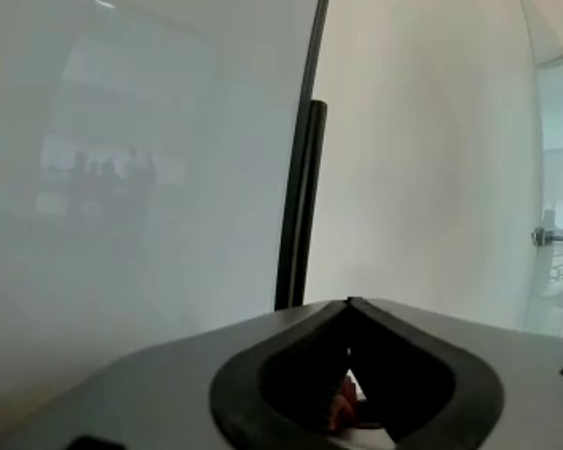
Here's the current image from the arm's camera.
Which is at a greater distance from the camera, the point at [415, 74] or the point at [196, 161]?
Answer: When the point at [415, 74] and the point at [196, 161] are compared by camera distance, the farther is the point at [415, 74].
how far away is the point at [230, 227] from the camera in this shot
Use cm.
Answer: The distance between the lens and the point at [230, 227] is 56.1cm.
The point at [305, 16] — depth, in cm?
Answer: By my estimate, the point at [305, 16] is 51.5cm from the camera.
